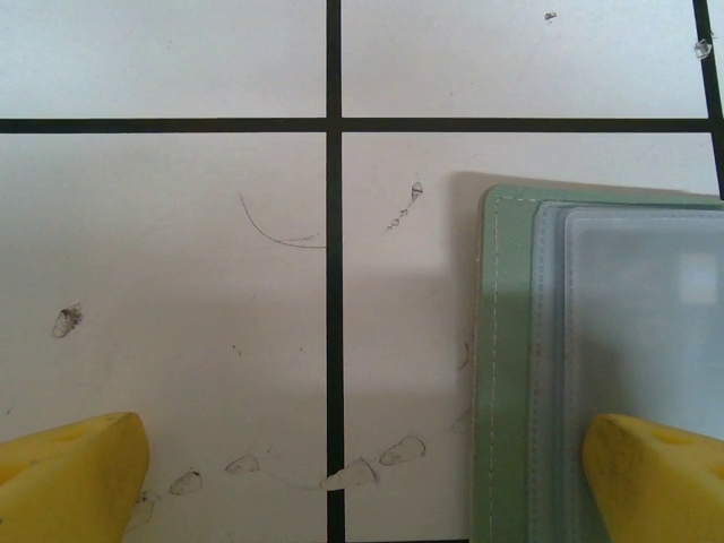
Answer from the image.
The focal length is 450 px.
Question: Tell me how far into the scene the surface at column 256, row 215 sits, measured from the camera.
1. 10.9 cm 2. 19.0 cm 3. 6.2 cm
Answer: 1

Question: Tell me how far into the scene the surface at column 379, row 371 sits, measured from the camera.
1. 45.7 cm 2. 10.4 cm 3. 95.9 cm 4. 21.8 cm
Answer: 2

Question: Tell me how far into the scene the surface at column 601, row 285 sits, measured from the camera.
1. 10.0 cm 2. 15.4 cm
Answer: 1

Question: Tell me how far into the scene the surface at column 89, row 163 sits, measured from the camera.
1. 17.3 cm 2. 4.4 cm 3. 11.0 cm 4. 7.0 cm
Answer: 3

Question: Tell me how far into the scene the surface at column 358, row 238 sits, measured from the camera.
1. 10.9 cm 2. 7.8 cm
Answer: 1

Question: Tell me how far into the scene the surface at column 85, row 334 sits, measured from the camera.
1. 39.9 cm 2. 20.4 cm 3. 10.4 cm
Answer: 3

